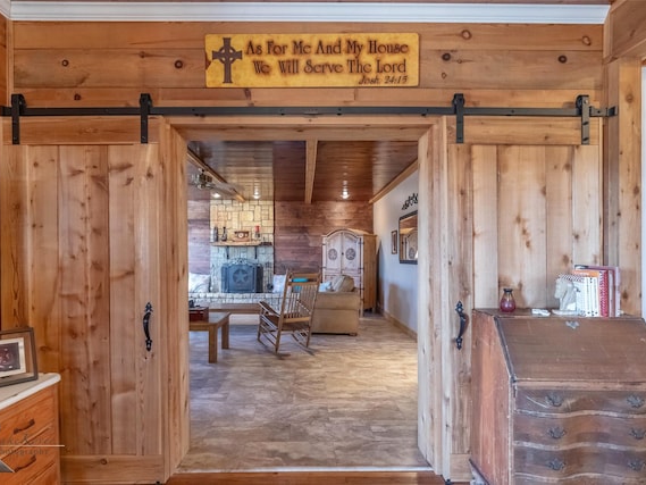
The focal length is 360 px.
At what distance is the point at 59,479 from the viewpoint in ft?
5.20

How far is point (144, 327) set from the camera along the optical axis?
1807 millimetres

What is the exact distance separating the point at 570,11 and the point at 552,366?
1844mm

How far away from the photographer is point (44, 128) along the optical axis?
72.1 inches

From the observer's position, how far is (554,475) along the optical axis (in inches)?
58.5

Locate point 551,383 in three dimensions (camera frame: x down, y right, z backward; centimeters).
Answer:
(57, 92, -148)

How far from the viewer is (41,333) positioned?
183cm

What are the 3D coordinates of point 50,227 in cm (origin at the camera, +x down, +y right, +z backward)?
(-8, -145, -184)

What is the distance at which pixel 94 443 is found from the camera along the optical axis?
1850 mm

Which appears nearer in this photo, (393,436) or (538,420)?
(538,420)

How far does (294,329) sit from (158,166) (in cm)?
302

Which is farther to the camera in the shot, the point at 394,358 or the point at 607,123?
the point at 394,358

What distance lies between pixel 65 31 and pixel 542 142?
2.63m

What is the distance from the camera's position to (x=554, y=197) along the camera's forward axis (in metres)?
1.98

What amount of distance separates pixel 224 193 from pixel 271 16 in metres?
4.98

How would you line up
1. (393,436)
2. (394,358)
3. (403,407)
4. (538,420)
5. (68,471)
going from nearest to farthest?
(538,420) → (68,471) → (393,436) → (403,407) → (394,358)

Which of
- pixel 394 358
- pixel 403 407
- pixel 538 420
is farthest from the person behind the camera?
pixel 394 358

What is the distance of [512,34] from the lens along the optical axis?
198cm

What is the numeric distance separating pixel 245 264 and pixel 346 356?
13.7ft

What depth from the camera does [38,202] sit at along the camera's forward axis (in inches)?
72.1

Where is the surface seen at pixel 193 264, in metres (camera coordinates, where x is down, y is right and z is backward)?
(0.49, -2.96, -8.01)

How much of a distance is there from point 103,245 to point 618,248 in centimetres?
271
